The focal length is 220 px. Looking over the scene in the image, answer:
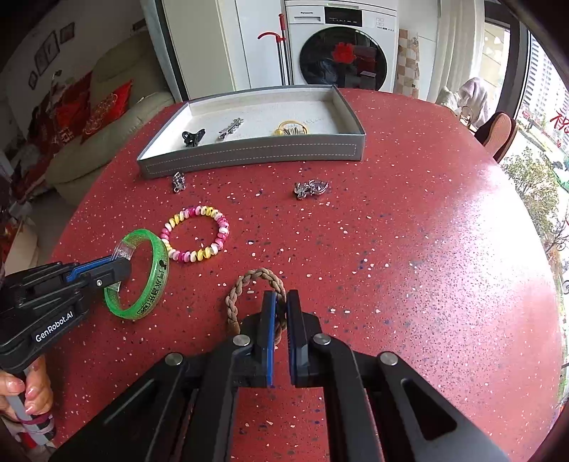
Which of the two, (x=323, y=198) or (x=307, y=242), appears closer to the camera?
(x=307, y=242)

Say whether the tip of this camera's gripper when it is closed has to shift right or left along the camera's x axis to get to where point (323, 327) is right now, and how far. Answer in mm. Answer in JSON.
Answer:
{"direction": "right", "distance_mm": 30}

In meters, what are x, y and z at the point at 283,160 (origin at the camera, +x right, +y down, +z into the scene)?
(0.006, -0.097, 0.244)

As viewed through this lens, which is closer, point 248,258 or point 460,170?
point 248,258

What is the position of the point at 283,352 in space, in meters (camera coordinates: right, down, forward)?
(0.003, 0.074, 0.136)

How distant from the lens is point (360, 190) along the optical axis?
21.0 cm

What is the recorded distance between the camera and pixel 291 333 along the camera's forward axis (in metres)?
0.080

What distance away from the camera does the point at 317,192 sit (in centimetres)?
20.6

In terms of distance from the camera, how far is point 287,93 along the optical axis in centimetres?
34.0

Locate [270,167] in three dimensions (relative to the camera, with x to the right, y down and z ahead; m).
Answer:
(-0.009, -0.087, 0.242)

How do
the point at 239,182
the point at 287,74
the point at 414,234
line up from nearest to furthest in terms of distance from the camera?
the point at 414,234 < the point at 239,182 < the point at 287,74

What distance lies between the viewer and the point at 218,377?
5.5cm

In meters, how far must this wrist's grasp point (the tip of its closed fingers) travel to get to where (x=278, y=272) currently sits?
0.043

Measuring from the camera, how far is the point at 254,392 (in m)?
0.121

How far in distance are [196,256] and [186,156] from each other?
13.6 centimetres

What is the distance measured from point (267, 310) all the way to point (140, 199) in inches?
9.83

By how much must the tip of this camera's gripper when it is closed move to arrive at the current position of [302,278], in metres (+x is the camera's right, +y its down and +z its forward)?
(0.017, -0.010, 0.036)

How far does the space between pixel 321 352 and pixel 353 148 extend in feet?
0.731

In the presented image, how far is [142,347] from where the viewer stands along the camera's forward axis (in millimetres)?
142

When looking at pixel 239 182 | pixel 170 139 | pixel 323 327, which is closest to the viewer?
pixel 323 327

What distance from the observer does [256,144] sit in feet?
0.732

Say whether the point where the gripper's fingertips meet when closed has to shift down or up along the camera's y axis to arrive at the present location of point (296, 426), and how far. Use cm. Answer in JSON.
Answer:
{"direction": "down", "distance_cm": 8.3}

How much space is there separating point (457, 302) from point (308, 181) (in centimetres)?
18.8

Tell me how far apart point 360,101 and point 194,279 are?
1.412 ft

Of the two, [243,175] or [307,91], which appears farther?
[307,91]

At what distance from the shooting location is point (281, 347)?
0.453ft

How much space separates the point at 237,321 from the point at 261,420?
75 mm
